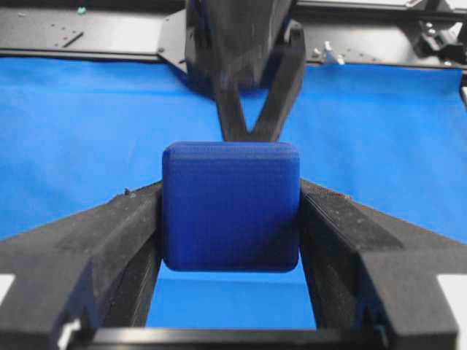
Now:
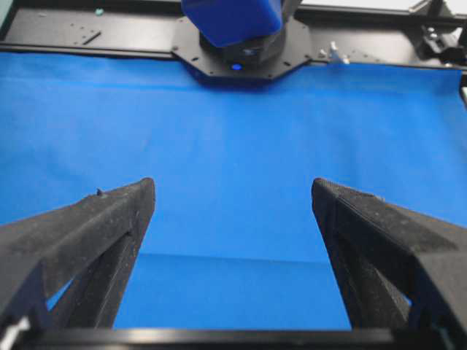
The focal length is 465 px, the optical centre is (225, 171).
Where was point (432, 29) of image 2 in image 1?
[430, 25]
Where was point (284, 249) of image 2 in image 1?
hidden
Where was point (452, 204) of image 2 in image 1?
[454, 215]
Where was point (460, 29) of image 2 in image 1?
[460, 24]
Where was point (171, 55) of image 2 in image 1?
[157, 58]
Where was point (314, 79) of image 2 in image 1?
[308, 81]
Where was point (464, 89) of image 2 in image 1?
[464, 89]
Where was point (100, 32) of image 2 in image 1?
[82, 33]
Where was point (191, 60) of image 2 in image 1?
[178, 63]
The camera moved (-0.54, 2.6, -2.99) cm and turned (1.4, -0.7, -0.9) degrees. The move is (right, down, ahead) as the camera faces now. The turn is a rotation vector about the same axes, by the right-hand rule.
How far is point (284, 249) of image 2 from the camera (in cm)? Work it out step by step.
In image 1: hidden, so can't triangulate
Depth by eye ≈ 46.2 cm
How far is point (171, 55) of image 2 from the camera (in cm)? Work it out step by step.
In image 1: (157, 58)
Lens distortion: small
With the camera's turn undone = (157, 58) rotated by (-1.4, 0.7, 0.9) degrees = (165, 69)
Shift in y = 69 − 55 = 14 px
Pixels from centre = 69 − 171 = -102 px
Depth = (focal length × move down − pixels from centre × move ahead) / shift = (465 × 2.6 − (-102) × (-2.99)) / 14 = (1209 − 304.98) / 14 = 904.02 / 14 = 64.6 cm
